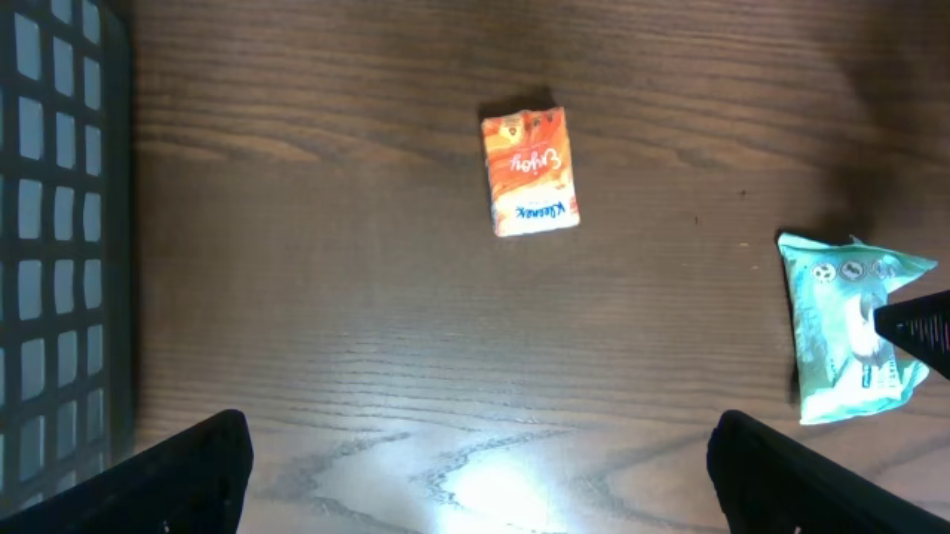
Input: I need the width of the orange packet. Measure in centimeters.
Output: 5.0 centimetres.
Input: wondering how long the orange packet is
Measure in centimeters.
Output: 7.5 centimetres.
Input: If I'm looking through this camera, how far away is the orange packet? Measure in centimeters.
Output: 29.5 centimetres.
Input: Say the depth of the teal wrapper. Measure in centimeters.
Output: 29.8 centimetres.
